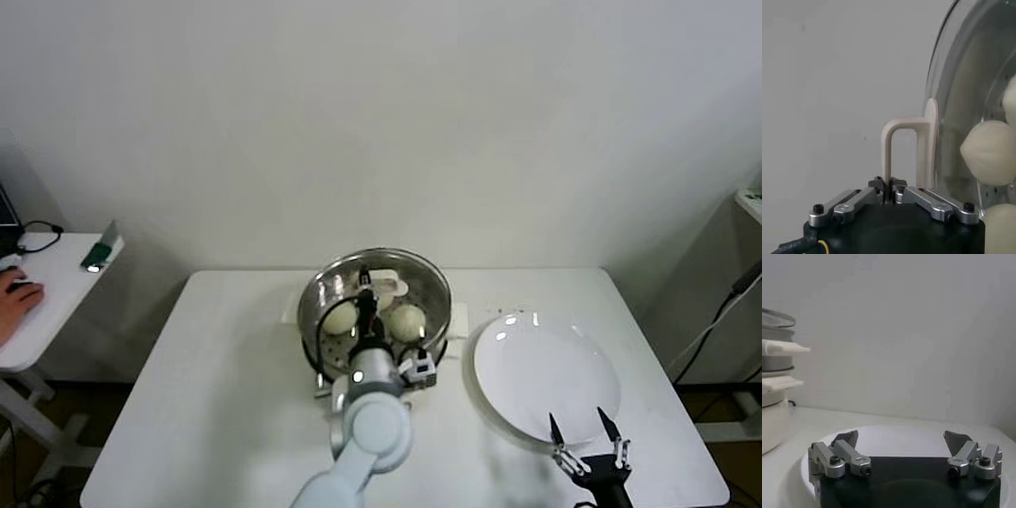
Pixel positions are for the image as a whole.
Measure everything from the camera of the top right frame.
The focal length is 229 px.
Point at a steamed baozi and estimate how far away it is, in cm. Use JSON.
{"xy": [990, 152], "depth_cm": 24.7}
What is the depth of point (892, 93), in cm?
49.2
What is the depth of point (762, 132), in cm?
49.7
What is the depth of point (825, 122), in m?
0.498
